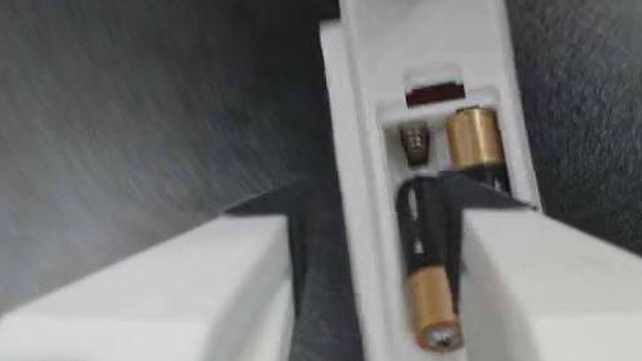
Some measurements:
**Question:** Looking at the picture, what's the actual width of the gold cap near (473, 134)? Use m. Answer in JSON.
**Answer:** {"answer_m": 0.013}

